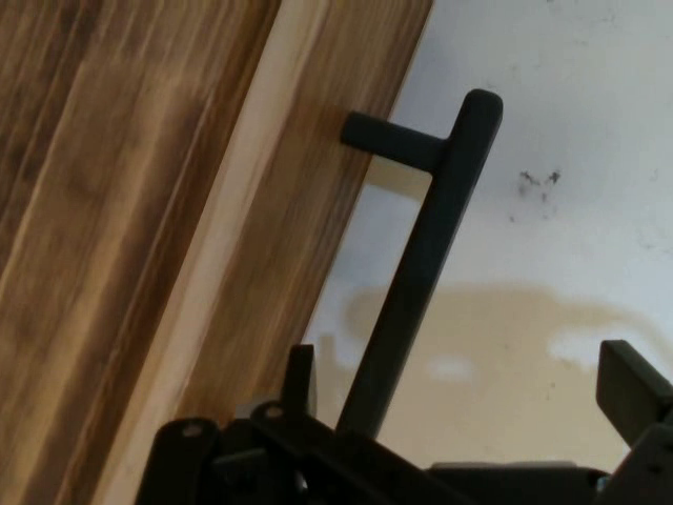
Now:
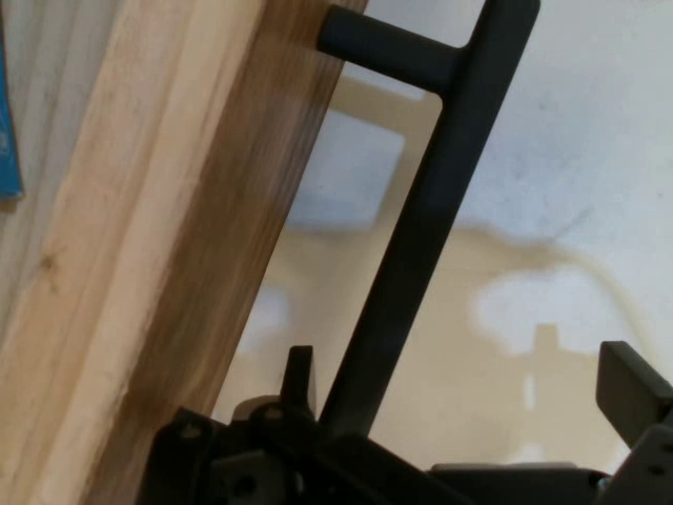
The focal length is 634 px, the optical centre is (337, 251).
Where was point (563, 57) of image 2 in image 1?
out of view
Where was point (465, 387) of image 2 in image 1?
out of view
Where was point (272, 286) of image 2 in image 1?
hidden
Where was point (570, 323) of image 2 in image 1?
out of view
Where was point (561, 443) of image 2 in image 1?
out of view
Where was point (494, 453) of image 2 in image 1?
out of view
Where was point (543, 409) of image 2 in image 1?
out of view
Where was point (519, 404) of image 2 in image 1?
out of view
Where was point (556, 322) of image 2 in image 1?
out of view
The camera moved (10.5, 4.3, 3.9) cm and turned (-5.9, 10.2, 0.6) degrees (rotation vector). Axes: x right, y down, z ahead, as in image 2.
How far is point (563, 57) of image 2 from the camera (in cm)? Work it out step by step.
Match in image 1: out of view, so can't triangulate
Estimated depth ≈ 24.1 cm
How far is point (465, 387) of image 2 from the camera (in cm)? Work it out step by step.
Match in image 1: out of view, so can't triangulate
Estimated depth ≈ 24.5 cm
